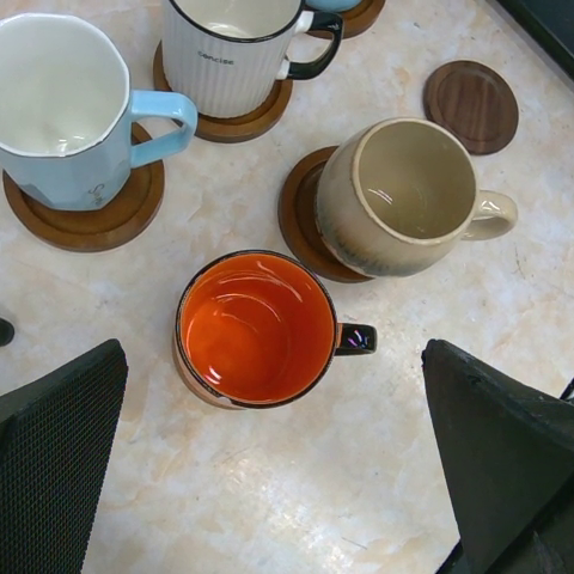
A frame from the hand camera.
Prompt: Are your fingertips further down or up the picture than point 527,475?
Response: Up

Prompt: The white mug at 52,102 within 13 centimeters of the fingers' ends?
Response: No

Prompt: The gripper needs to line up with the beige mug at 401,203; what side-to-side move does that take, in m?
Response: Right: 0.093 meters

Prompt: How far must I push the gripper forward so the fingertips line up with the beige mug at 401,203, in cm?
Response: Approx. 21.0 centimeters

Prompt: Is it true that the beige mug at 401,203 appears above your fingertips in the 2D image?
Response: Yes

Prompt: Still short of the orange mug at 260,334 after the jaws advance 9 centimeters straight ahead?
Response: Yes

